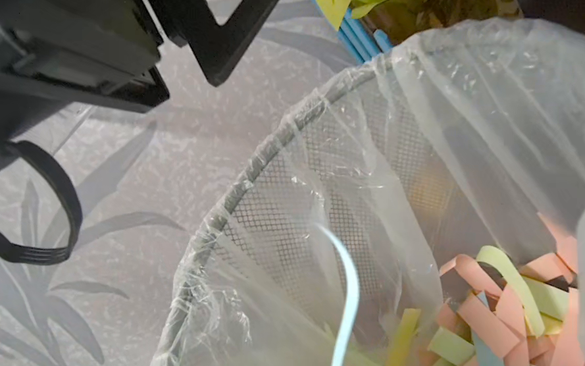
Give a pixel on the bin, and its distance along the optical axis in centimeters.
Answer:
[222,212], 27.5 centimeters

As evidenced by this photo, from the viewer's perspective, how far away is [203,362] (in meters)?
0.23

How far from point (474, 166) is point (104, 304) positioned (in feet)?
1.78

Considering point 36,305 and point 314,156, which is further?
point 36,305

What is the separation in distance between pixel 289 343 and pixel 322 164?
0.344ft

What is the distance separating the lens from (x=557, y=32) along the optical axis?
6.44 inches

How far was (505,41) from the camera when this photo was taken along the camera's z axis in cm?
18.7

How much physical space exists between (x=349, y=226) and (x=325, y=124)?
72 mm

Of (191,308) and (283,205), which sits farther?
(283,205)

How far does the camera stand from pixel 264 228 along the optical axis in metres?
0.28

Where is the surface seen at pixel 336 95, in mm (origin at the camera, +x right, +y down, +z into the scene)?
(27, -46, 262)

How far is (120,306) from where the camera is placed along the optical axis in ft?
2.08

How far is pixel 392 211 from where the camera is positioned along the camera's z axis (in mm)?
299

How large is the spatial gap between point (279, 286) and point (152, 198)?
1.171 ft

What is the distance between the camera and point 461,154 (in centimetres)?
25.9

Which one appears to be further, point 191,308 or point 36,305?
point 36,305

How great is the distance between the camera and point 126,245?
605 mm

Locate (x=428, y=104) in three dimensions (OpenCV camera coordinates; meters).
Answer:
(0.074, -0.039, 0.241)

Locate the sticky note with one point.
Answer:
(341,353)
